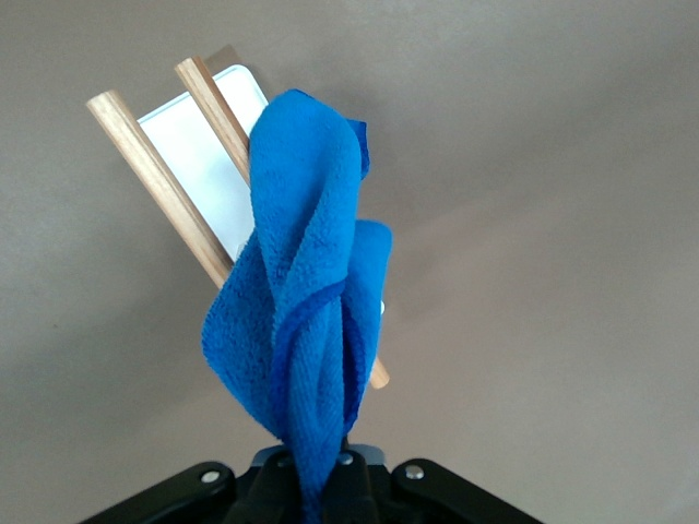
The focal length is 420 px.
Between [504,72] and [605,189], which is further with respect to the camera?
[605,189]

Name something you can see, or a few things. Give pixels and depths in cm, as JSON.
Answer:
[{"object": "rods", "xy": [153, 187], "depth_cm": 20.5}]

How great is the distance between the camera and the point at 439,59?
1.124ft

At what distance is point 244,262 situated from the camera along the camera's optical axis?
17.0cm

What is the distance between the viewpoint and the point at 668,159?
41.0 cm

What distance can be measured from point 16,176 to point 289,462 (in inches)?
12.76

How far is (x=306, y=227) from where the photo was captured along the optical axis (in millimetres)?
152

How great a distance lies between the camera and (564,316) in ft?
1.45

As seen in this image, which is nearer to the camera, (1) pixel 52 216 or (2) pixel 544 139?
(1) pixel 52 216

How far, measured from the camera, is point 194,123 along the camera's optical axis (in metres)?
0.32

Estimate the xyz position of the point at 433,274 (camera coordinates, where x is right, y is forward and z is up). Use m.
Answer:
(0.075, 0.398, -0.007)

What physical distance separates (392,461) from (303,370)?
0.37 metres

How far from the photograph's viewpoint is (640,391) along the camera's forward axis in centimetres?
49.3

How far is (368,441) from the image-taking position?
0.44 metres

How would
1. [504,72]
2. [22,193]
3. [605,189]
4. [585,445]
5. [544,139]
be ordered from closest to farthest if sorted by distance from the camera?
[22,193] < [504,72] < [544,139] < [605,189] < [585,445]

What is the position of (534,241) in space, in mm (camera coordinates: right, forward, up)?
(176, 408, 24)

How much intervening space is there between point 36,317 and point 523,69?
1.489 feet

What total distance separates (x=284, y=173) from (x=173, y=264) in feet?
0.71
